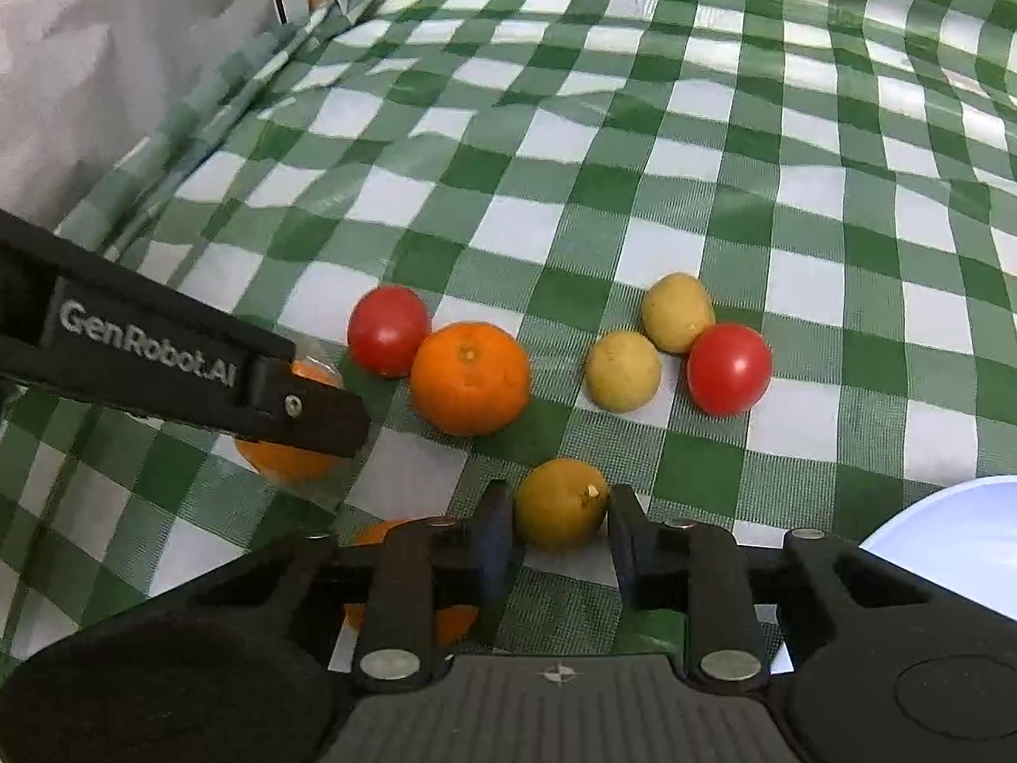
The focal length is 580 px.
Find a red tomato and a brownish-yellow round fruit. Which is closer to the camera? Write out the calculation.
Red tomato: at (731, 361), depth ≈ 18.2 cm
Brownish-yellow round fruit: at (559, 500), depth ≈ 13.5 cm
Compare the depths: 13.5 < 18.2
Answer: brownish-yellow round fruit
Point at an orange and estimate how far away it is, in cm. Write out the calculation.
Pixel: (470, 382)
Edge pixels: (409, 379), (530, 379)
Apparent size = 530 − 409 = 121 px
Physical size ≈ 3.8 cm
Depth = focal length × physical size ÷ apparent size = 580 × 3.8 ÷ 121 = 18.2 cm
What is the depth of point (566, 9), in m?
0.354
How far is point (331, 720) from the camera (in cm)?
4.6
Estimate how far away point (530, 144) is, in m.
0.263
